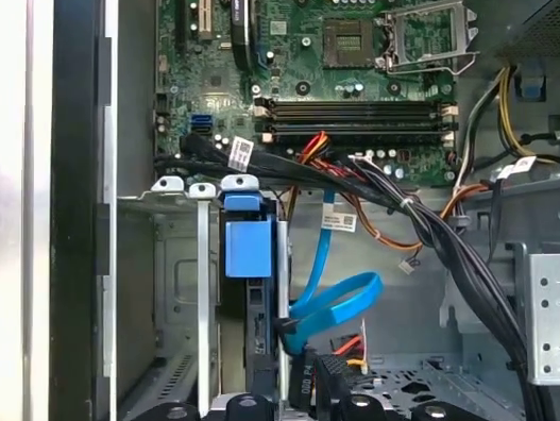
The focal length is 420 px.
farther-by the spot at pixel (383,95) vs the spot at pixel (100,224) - 17 centimeters
